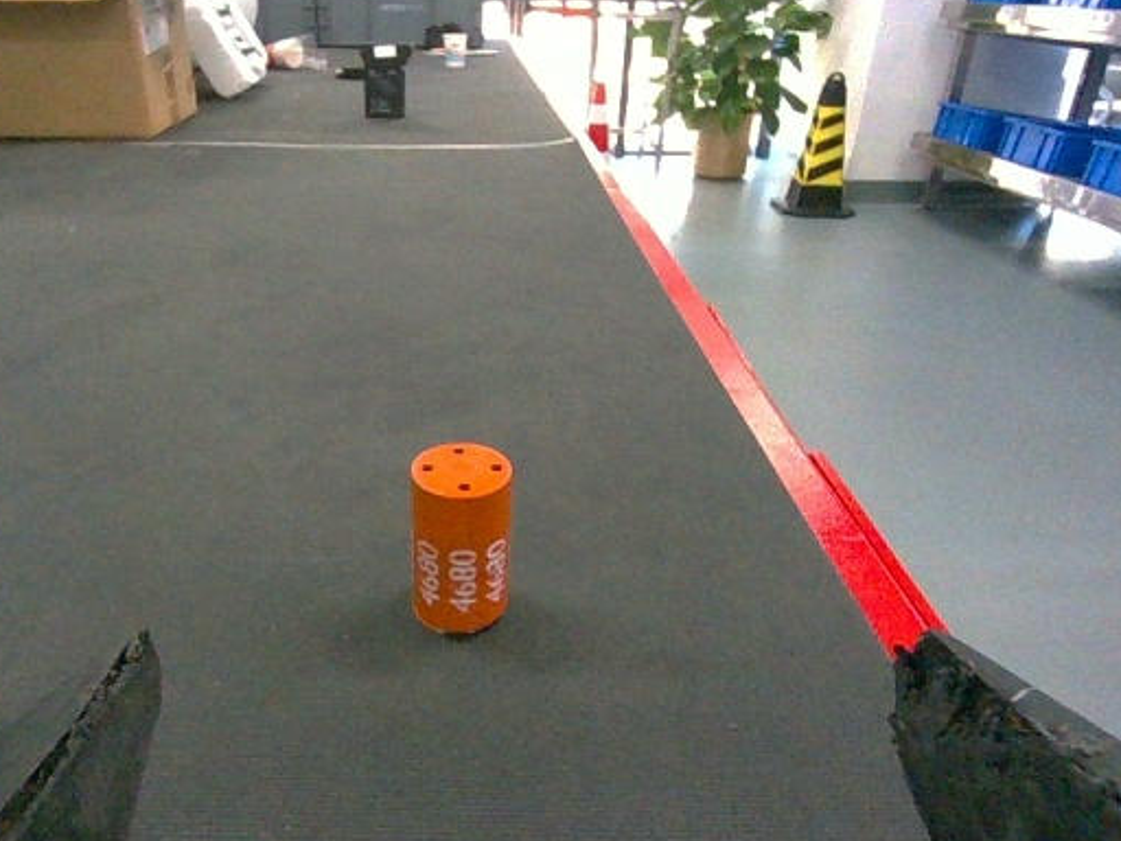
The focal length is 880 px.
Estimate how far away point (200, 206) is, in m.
1.107
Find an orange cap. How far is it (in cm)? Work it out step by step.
Position in the image: (465, 537)
Endpoints: (461, 443), (461, 636)
Span in pixels = 636 - 443 = 193 px
Real span: about 8.9 cm
Distance from the camera = focal length * real span / span in pixels = 880 * 8.9 / 193 = 40.6 cm
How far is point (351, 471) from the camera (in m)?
0.535
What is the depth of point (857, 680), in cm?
37.9
